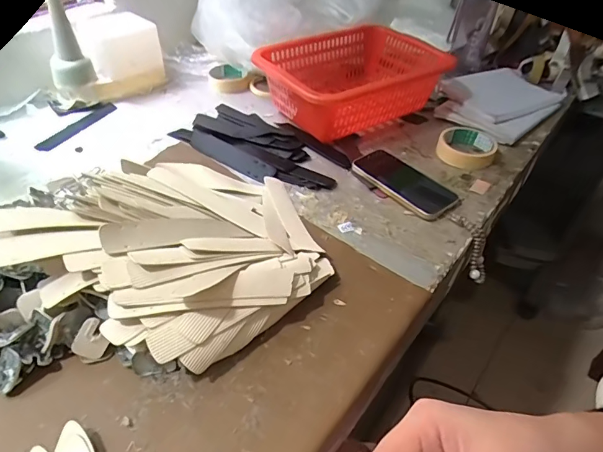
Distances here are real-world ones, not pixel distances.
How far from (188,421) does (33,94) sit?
27.82 inches

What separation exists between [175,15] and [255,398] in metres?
0.835

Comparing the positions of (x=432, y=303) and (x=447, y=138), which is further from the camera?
(x=447, y=138)

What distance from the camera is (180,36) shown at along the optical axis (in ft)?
3.174

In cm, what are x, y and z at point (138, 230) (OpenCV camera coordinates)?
(-16.6, 0.4, 43.7)

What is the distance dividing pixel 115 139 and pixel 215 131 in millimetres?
172

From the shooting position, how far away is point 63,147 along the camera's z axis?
70.6cm

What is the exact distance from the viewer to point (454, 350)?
129.6 cm

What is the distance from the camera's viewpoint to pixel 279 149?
0.705 meters

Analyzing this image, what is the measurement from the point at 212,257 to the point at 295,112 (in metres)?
0.390

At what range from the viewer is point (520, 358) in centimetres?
126.9

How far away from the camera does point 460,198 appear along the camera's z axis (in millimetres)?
638

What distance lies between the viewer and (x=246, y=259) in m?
0.464

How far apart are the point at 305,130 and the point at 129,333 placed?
480mm

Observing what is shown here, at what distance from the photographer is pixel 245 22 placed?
2.470 feet

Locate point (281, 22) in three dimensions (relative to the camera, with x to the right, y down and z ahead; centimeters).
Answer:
(-3.8, -39.1, 82.8)

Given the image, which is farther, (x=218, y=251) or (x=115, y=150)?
(x=115, y=150)

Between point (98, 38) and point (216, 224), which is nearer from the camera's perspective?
point (216, 224)

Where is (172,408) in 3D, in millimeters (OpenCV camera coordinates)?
(-120, 169, 400)

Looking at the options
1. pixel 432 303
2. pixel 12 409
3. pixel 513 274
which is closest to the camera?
pixel 12 409

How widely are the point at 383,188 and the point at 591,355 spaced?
1.062m

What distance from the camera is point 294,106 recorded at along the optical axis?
734mm

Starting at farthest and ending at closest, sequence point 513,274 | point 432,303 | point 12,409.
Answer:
point 513,274, point 432,303, point 12,409
